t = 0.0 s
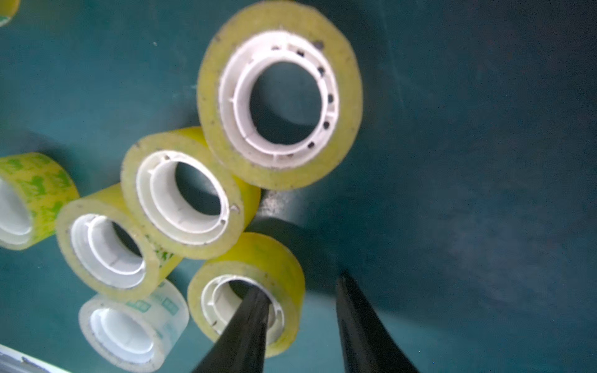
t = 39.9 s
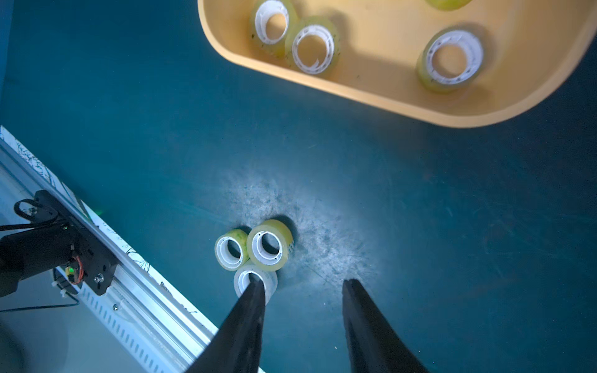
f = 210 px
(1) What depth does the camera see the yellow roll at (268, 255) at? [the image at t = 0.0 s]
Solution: 8.4 cm
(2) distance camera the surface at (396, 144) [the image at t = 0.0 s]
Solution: 7.5 cm
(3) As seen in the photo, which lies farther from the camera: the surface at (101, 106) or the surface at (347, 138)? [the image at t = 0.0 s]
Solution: the surface at (101, 106)
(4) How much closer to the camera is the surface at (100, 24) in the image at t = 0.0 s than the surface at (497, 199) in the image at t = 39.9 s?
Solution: 9.5 cm
